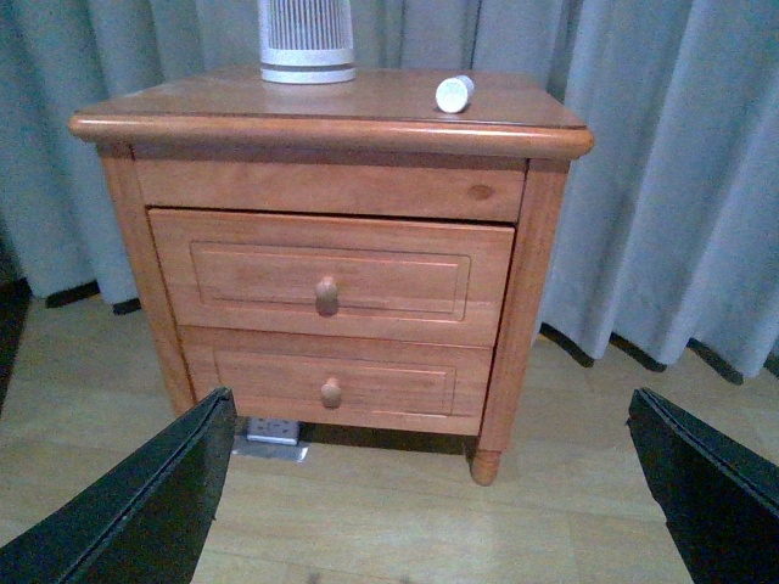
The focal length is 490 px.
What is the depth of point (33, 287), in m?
1.01
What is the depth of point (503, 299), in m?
0.52
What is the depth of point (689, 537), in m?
0.08
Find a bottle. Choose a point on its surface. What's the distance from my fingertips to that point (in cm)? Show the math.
Where the fingertips would meet: at (427, 406), depth ≈ 10.0 cm
Bottle: at (453, 94), depth ≈ 43.9 cm
Forward = object depth − fingertip depth = 43.9 − 10.0 = 33.9 cm
Right of the fingertips ≈ 5.0 cm
Down from the fingertips ≈ -20.7 cm
Total distance = √(forward² + right² + down²) = √(33.9² + 5.0² + (-20.7)²) = 40.0 cm
